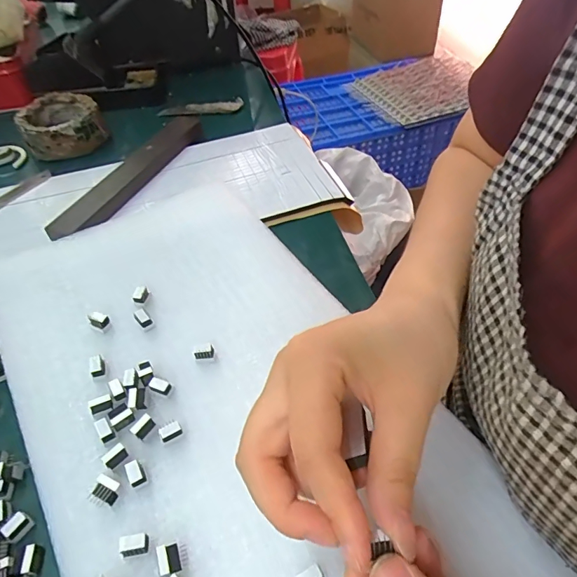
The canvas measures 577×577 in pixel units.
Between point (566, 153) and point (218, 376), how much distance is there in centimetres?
21.8

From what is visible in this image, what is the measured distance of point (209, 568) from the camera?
0.205 meters

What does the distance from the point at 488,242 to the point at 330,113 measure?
42.40 inches

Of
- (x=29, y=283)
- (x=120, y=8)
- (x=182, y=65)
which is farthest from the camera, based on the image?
(x=182, y=65)

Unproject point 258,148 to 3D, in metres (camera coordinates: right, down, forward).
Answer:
(-0.032, -0.150, 0.465)

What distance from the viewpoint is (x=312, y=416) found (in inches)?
6.24

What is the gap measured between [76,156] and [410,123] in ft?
2.923

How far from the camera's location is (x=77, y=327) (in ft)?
0.964

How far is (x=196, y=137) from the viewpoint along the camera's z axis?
1.554 feet

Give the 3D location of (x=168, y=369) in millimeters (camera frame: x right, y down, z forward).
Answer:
(-76, 52, 275)

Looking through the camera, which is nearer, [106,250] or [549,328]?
[549,328]

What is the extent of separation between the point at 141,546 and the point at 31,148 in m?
0.424

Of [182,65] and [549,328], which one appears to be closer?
[549,328]

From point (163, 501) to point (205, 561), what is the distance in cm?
3.8

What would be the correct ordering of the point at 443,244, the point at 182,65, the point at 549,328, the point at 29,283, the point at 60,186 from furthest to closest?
the point at 182,65 → the point at 60,186 → the point at 29,283 → the point at 443,244 → the point at 549,328

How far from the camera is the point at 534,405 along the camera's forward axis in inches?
5.84

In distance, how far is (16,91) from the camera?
523 mm

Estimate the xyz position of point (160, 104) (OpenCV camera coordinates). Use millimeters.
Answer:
(-161, -231, 544)

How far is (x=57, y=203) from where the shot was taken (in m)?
0.412

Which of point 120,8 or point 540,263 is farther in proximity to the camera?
point 120,8

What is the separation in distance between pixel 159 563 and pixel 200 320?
0.148m

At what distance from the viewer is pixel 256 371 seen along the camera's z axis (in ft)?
0.908

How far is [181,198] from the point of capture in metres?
0.401
